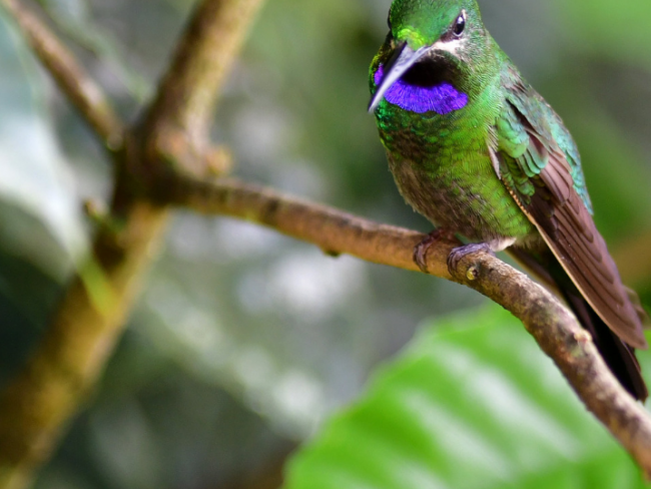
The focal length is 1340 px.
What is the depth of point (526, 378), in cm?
32.8
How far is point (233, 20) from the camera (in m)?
0.292
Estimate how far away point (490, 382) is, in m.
0.324
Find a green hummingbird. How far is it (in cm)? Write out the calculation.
Pixel: (495, 160)
Edge pixels: (393, 4), (645, 398)
Size in pixels = √((645 - 393)² + (398 - 4)²) = 468 px
Real size ≈ 9.0 cm
Depth = focal length × real size / size in pixels = 1340 × 9.0 / 468 = 25.8 cm
